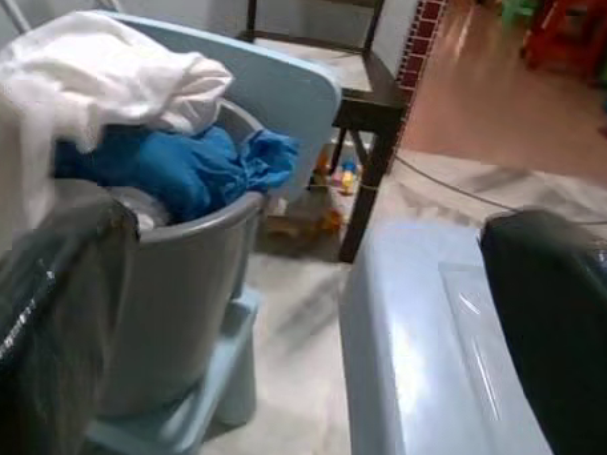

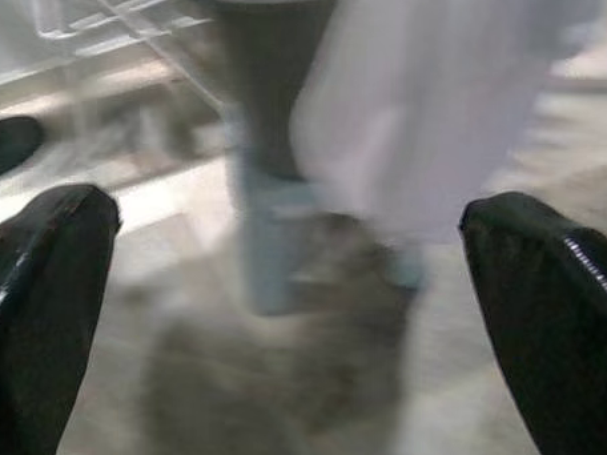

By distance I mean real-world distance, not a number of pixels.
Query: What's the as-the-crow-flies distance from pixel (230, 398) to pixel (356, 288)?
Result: I get 29.3 centimeters.
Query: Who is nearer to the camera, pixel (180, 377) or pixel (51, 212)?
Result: It's pixel (51, 212).
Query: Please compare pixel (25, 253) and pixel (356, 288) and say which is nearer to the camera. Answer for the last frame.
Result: Pretty sure it's pixel (25, 253).
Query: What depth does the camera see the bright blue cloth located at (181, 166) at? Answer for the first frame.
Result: The depth is 44.0 centimeters.
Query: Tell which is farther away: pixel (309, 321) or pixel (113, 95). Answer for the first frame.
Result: The farther one is pixel (309, 321).
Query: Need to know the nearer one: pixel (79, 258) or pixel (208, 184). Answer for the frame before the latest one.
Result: Pixel (79, 258) is closer to the camera.
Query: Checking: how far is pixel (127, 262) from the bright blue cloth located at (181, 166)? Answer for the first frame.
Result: 35.5 centimeters or so.
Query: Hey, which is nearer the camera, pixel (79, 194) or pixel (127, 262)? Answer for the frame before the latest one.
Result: Going with pixel (127, 262).
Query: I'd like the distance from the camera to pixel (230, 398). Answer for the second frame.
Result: 87.9 centimeters, roughly.
